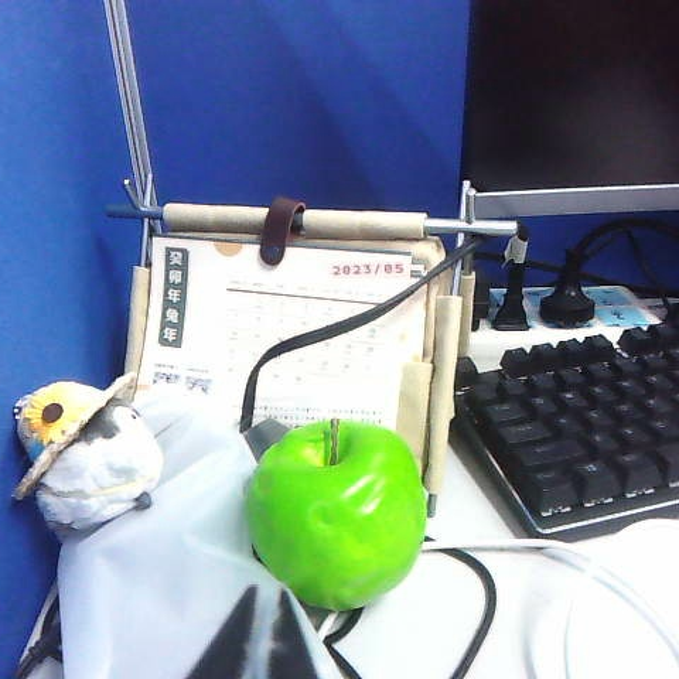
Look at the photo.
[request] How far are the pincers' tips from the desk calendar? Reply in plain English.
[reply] 290 millimeters, roughly.
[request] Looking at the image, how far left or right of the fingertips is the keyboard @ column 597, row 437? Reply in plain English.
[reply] Around 152 millimeters right.
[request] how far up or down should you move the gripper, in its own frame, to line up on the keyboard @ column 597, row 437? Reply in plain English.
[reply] Go 135 millimeters down.
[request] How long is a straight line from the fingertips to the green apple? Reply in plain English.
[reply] Around 166 millimeters, I'd say.
